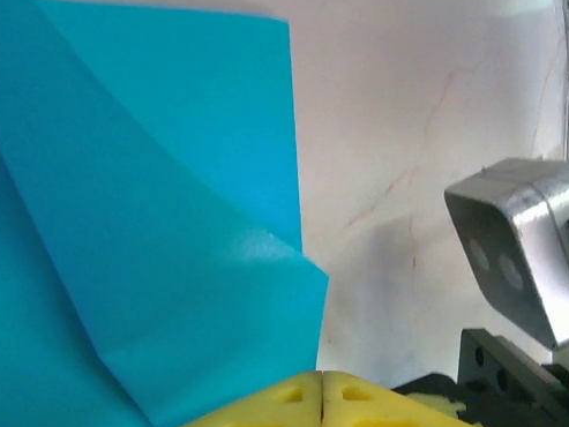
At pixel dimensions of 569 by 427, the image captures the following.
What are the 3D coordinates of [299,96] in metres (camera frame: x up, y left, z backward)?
(0.032, -0.004, -0.124)

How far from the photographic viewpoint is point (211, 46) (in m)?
0.103

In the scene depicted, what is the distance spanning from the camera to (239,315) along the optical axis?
112 mm

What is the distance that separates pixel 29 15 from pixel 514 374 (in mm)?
149

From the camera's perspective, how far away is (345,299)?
0.146 m

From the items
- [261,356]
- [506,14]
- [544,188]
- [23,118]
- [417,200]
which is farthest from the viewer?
[506,14]

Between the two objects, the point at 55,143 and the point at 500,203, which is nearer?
the point at 55,143

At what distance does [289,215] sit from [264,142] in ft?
0.069

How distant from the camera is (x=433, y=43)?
16.9 cm

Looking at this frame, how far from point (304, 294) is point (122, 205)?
6.0 centimetres

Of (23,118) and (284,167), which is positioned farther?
(284,167)

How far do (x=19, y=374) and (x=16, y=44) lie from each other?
5.5cm

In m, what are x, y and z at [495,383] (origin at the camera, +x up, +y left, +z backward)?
(-0.055, -0.068, -0.140)

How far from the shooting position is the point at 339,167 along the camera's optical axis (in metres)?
0.138

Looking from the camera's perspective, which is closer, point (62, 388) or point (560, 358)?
point (62, 388)

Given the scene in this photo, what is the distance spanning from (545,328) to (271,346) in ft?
0.227

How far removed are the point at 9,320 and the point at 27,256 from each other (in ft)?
0.036

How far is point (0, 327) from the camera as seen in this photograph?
0.256 feet

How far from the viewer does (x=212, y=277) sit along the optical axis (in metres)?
0.105

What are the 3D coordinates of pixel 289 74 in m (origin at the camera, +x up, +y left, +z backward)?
(0.036, -0.001, -0.120)

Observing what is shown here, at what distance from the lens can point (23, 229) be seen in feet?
0.261

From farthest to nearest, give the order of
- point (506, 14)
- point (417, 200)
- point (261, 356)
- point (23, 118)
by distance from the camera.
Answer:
point (506, 14) > point (417, 200) > point (261, 356) > point (23, 118)

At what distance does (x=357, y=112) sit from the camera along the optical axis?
0.465 ft
